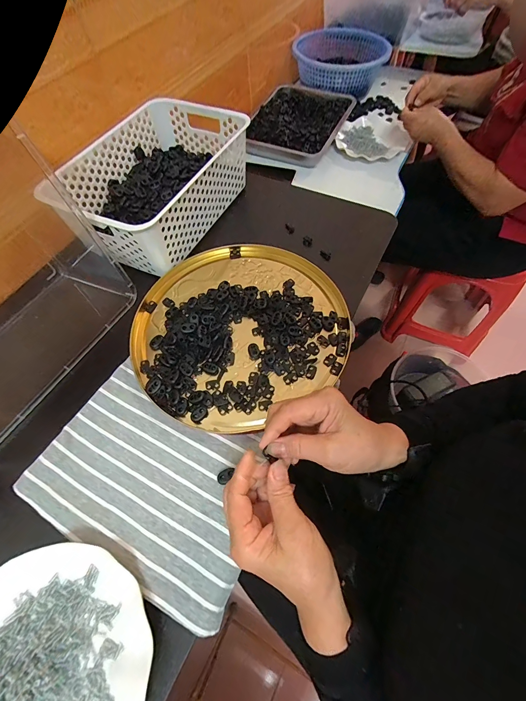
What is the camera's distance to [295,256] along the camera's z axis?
493mm

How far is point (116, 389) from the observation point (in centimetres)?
40.8

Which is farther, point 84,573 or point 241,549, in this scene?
point 84,573

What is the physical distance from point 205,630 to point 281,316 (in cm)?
35.1

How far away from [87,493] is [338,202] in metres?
0.59

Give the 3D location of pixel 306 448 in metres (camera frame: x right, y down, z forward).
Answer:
(0.039, 0.087, 0.278)

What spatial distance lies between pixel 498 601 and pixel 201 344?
396 mm

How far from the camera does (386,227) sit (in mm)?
543

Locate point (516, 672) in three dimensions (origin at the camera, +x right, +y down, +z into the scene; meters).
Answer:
(0.205, 0.261, 0.253)

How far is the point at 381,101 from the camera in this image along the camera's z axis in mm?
985

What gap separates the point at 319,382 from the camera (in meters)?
0.40

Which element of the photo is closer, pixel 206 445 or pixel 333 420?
pixel 333 420

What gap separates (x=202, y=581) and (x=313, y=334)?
0.30m

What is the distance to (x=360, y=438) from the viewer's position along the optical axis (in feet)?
0.91

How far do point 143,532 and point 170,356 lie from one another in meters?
0.20

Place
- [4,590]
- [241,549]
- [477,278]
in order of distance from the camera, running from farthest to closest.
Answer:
[477,278] → [4,590] → [241,549]

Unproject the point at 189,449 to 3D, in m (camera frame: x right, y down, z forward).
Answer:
(-0.086, 0.116, 0.367)

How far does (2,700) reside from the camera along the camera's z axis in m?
0.26

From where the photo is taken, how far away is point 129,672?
0.871 ft

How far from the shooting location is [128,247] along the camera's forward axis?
1.495 feet

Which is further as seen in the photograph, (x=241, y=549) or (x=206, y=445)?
(x=206, y=445)

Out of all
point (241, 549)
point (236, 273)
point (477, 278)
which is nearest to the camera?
point (241, 549)

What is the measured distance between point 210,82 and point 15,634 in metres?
1.05
